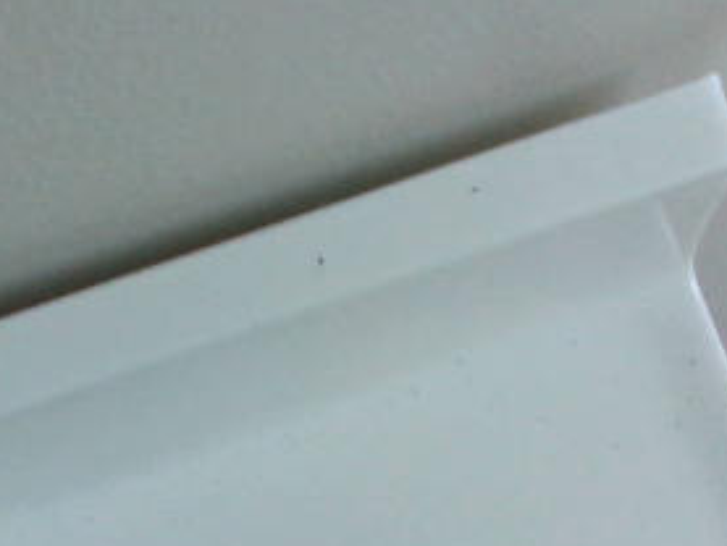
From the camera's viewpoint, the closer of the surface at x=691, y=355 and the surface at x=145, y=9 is the surface at x=145, y=9.
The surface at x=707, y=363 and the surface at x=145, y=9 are 18 centimeters apart.
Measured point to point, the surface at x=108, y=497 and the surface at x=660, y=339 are 13 centimeters apart.
